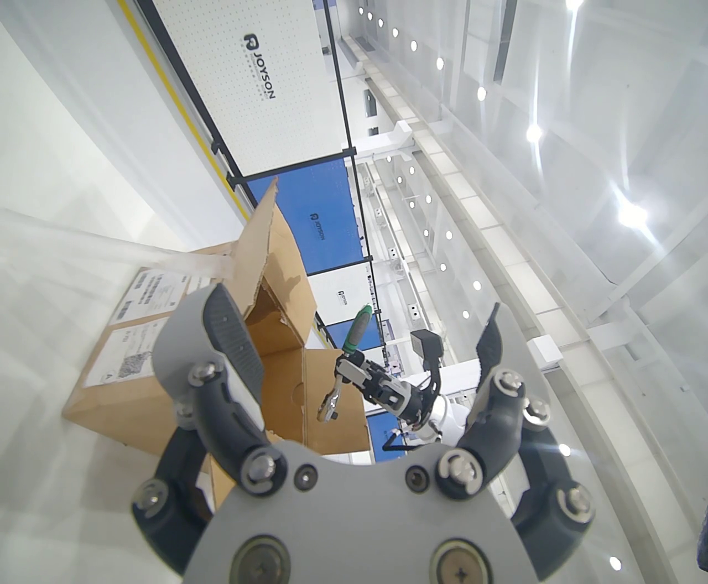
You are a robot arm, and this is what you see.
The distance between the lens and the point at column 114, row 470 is 27 cm.
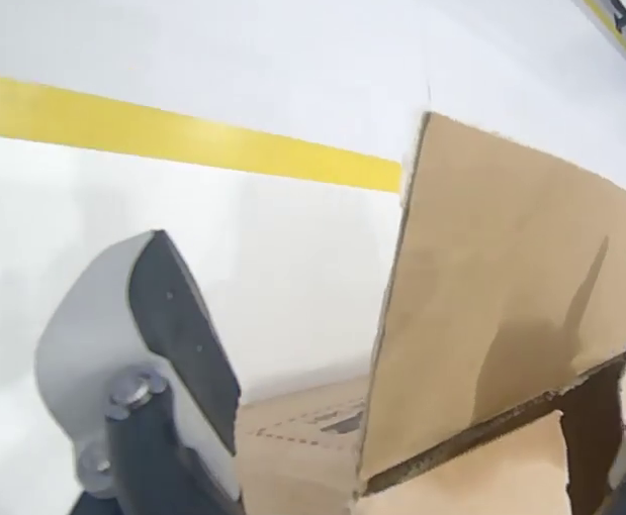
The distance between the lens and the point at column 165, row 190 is 30 cm.
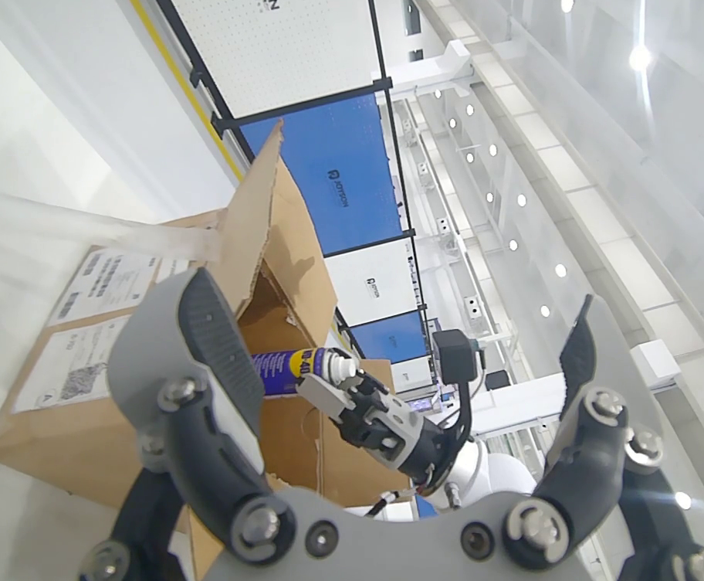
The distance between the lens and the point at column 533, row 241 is 595 cm.
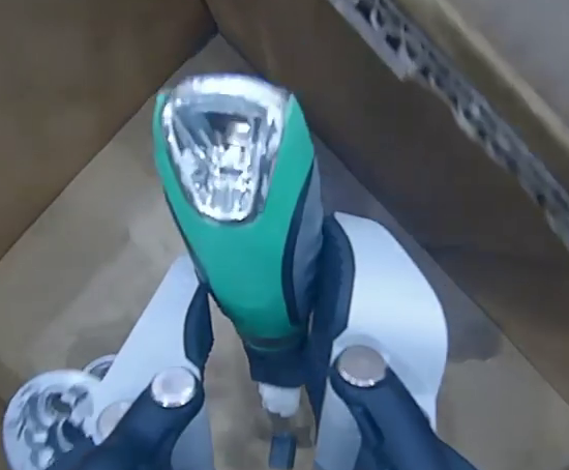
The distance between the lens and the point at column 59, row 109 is 19 cm.
